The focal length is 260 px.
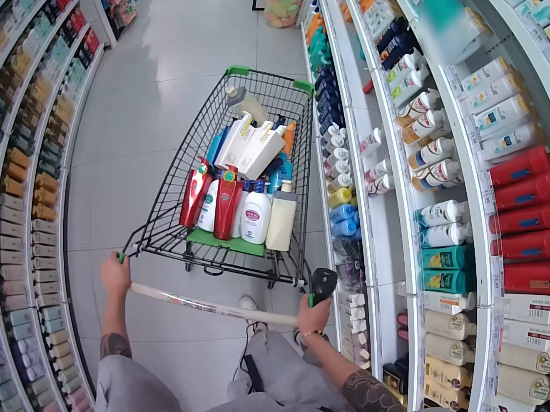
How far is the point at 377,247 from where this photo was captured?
3.465 ft

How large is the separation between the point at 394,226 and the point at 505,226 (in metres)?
0.720

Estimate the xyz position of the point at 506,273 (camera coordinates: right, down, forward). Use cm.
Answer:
(51.2, 14.4, 38.6)

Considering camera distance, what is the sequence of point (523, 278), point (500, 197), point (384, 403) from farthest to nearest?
1. point (500, 197)
2. point (523, 278)
3. point (384, 403)

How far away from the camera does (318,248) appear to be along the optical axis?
1.498m

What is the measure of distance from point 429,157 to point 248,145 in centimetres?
64.6

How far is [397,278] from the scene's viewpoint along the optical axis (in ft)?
3.427

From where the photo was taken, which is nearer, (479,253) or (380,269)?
(479,253)

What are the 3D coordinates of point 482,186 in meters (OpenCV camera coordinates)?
(0.481, -0.057, 0.461)

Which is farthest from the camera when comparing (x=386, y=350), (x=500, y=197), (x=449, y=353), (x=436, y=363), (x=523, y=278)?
(x=386, y=350)

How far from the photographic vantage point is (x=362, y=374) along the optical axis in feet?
1.262

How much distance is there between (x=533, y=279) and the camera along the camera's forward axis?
311mm

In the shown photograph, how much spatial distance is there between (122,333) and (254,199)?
1.949ft

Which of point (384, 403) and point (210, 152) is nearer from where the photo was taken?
point (384, 403)

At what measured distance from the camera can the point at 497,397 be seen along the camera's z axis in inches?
12.30

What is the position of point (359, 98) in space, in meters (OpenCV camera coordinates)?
(0.420, -0.573, 1.211)

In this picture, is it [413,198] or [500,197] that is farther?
[413,198]

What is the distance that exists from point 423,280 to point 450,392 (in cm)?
41.1

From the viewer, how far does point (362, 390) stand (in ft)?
1.157

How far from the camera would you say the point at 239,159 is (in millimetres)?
953

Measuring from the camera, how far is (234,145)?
3.116ft

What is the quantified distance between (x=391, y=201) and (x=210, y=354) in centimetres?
147.8

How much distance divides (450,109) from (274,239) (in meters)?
0.683
